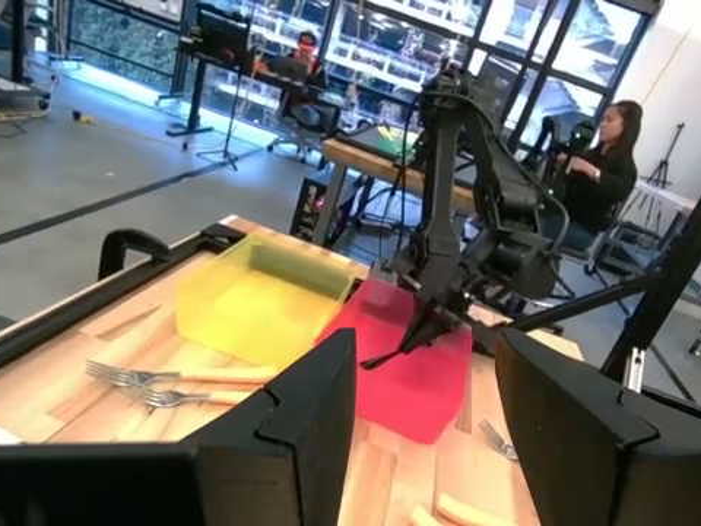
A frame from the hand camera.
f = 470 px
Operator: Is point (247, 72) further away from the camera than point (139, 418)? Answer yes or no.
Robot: yes
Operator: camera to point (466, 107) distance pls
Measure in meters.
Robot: 0.71 m
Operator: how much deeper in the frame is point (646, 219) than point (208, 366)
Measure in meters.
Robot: 3.60 m
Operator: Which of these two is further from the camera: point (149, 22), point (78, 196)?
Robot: point (149, 22)
